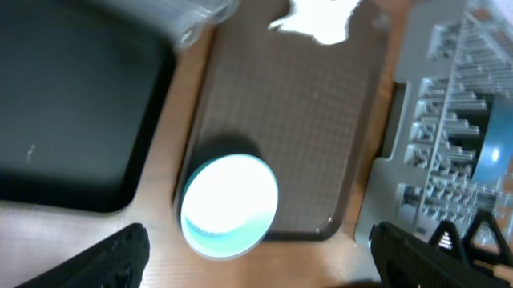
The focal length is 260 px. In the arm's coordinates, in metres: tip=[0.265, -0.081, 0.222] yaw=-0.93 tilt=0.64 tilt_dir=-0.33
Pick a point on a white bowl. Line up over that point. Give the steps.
White bowl: pixel (230, 191)
Spot straight below the gripper: (148, 154)
Error right in the image ≈ 0.094 m
Error up in the image ≈ -0.054 m
Image right, in the arm's axes = (cos(yaw), sin(yaw)) = (cos(-0.93), sin(-0.93)) = (0.598, -0.802)
Image up, in the arm's axes = (-sin(yaw), cos(yaw)) = (0.802, 0.598)
Move = error right × image right + error up × image up = 0.094 × (0.598, -0.802) + (-0.054) × (0.802, 0.598) = (0.013, -0.108) m
New position = tip + move = (0.265, -0.081) + (0.013, -0.108) = (0.278, -0.189) m
Distance to move = √(0.013² + (-0.108)²) = 0.109 m
Lined up before the move (within 0.02 m)? 0.109 ≥ 0.02, so no
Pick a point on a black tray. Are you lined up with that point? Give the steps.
Black tray: pixel (88, 62)
Spot straight below the gripper: (148, 154)
Error right in the image ≈ -0.053 m
Error up in the image ≈ 0.093 m
Image right, in the arm's axes = (cos(yaw), sin(yaw)) = (cos(-0.93), sin(-0.93)) = (0.598, -0.802)
Image up, in the arm's axes = (-sin(yaw), cos(yaw)) = (0.802, 0.598)
Move = error right × image right + error up × image up = -0.053 × (0.598, -0.802) + 0.093 × (0.802, 0.598) = (0.043, 0.098) m
New position = tip + move = (0.265, -0.081) + (0.043, 0.098) = (0.308, 0.017) m
Distance to move = √(0.043² + 0.098²) = 0.107 m
Lined up (within 0.02 m)? 0.107 ≥ 0.02, so no
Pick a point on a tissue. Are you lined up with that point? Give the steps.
Tissue: pixel (316, 19)
Spot straight below the gripper: (148, 154)
Error right in the image ≈ 0.224 m
Error up in the image ≈ 0.180 m
Image right, in the arm's axes = (cos(yaw), sin(yaw)) = (cos(-0.93), sin(-0.93)) = (0.598, -0.802)
Image up, in the arm's axes = (-sin(yaw), cos(yaw)) = (0.802, 0.598)
Move = error right × image right + error up × image up = 0.224 × (0.598, -0.802) + 0.180 × (0.802, 0.598) = (0.278, -0.072) m
New position = tip + move = (0.265, -0.081) + (0.278, -0.072) = (0.543, -0.153) m
Distance to move = √(0.278² + (-0.072)²) = 0.287 m
Lined up (within 0.02 m)? 0.287 ≥ 0.02, so no
